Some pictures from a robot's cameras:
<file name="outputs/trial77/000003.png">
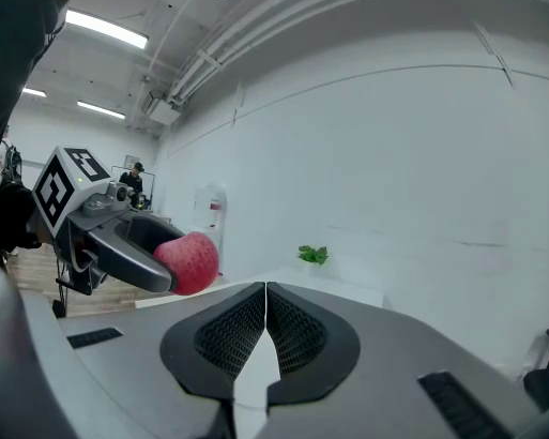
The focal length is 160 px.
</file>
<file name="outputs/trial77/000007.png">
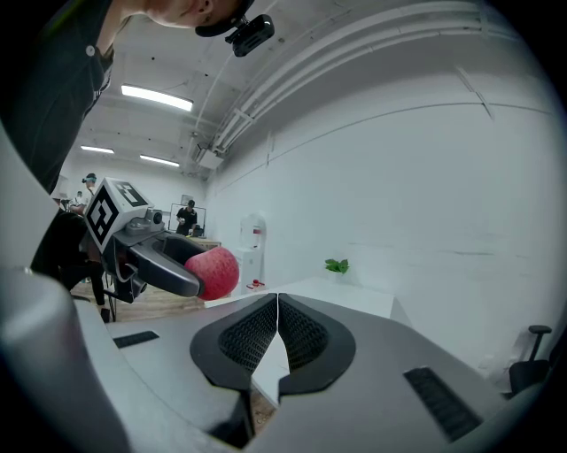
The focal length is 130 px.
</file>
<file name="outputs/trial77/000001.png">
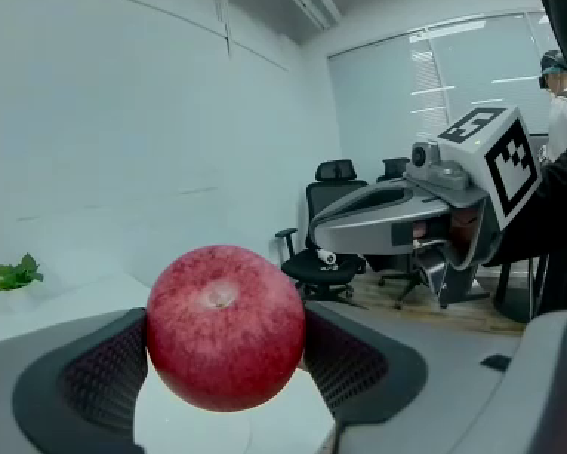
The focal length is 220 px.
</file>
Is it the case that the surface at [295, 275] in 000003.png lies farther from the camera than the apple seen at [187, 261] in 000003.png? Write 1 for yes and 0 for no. 1
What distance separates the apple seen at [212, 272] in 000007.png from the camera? ~0.139 m
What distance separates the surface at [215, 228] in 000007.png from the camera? ~3.414 m
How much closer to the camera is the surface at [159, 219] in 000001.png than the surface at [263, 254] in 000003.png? 0.357 m
